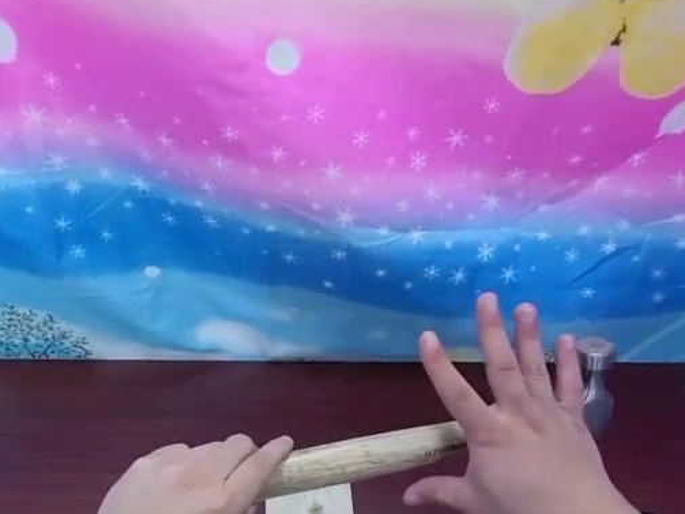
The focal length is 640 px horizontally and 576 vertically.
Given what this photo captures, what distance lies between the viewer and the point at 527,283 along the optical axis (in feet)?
2.213

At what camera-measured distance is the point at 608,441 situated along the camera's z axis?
0.799m

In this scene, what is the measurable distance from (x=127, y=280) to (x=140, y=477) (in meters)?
0.364

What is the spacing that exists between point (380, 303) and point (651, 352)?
14.43 inches

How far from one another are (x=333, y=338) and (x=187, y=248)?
20.2cm

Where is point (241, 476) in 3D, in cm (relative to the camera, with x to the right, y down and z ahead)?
(-6.1, 14.7, 37.1)

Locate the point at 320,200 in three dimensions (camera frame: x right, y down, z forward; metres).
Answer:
(-0.019, -0.055, 0.590)

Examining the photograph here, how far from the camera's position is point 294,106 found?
1.790 feet

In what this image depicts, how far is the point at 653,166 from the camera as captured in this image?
2.075ft

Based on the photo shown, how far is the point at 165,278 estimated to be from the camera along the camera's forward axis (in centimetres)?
71.5

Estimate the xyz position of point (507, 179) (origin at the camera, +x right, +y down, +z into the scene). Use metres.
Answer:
(0.157, -0.080, 0.631)

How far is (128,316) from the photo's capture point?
0.725 metres

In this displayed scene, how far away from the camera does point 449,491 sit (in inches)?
16.01

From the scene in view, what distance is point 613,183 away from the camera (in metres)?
0.641

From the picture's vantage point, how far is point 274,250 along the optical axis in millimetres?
650

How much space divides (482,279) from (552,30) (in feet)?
0.841
